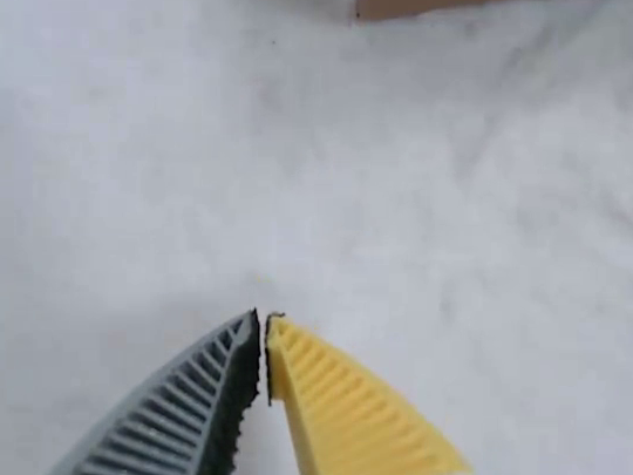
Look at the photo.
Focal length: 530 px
Question: How far back from the lens is the point at 156,317?
Answer: The depth is 148 mm.

Question: What's the distance to the point at 49,35 from the camera position?
Answer: Maybe 168 mm.

Question: How far away from the viewer does the point at 325,401 sit?
Answer: The point at 325,401 sits about 100 mm away.

Question: how far apart the point at 288,135 and the point at 433,76
Answer: About 45 mm apart.

Question: How much distance lies between the point at 325,401 and the point at 553,300, point to point?
Answer: approx 75 mm

Question: Give me the direct distance from the point at 156,317 to the point at 49,35.
Answer: I'd say 99 mm.

Question: Can you tell how far the point at 553,300 is from the camera?
Answer: About 142 mm from the camera.

Question: In this image, is the point at 433,76 over 70 mm away from the camera?
Answer: Yes

